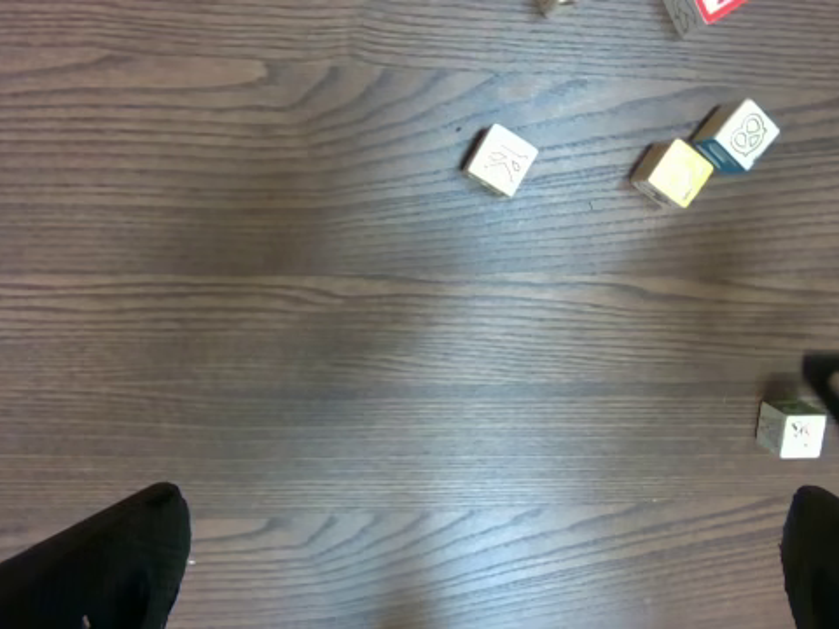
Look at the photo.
> If the yellow wooden cube near (672, 175) were in the middle of the frame, which direction, left or right, would the camera turn to put the pale cream wooden cube near (504, 156) there instead?
Left.
> In a horizontally flipped copy of this photo, is the yellow wooden cube near (672, 175) to the right or left of the pale cream wooden cube near (504, 156)?
Left.
